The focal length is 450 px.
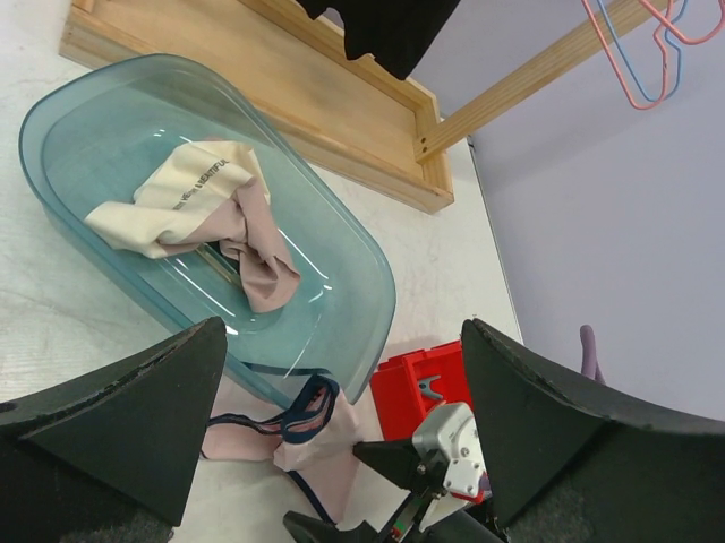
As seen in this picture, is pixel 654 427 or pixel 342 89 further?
pixel 342 89

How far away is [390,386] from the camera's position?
0.536m

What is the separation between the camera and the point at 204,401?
0.129 meters

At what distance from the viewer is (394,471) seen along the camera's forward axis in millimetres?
401

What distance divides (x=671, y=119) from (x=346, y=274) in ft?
2.126

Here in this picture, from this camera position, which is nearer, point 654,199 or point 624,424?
point 624,424

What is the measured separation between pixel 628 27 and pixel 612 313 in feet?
1.558

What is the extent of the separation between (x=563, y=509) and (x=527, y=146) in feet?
3.249

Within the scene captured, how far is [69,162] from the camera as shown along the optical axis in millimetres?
397

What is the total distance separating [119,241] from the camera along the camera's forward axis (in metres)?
0.375

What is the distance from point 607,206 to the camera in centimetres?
82.7

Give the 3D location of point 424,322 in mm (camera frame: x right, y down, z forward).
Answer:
(97, 70, 677)

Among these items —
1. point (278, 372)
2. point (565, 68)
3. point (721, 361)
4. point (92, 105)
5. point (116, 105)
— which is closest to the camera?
point (92, 105)

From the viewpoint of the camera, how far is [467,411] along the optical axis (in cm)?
28.9

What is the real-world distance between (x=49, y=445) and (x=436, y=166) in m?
0.769

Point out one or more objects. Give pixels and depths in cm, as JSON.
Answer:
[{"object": "red tray", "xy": [402, 385], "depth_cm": 52.0}, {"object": "pink dark-trimmed underwear", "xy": [306, 436], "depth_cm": 36.2}]

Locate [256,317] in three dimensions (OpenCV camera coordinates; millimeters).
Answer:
(-112, 44, 481)

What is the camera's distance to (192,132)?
49.1 centimetres
